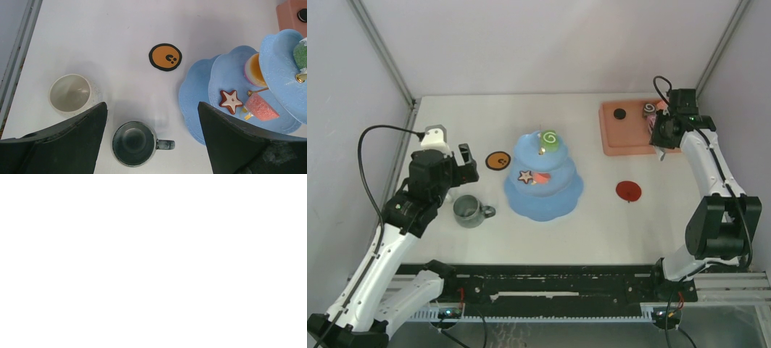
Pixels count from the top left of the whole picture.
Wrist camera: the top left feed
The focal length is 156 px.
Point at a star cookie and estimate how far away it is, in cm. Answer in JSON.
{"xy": [230, 101], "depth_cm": 29.6}
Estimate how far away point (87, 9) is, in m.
0.430
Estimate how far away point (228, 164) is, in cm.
9.0
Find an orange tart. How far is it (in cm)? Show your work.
Pixel: (254, 70)
Edges: (250, 57), (257, 86)
Size in the image = √((257 − 250)² + (86 − 57)²) = 30 px
Real size ≈ 5.9 cm
Depth = focal length × real size ÷ size in the image = 156 × 5.9 ÷ 30 = 30.7 cm
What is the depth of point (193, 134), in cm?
37.0
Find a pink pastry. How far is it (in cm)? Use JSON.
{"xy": [262, 109], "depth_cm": 26.2}
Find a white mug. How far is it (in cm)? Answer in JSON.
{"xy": [70, 93], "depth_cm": 34.8}
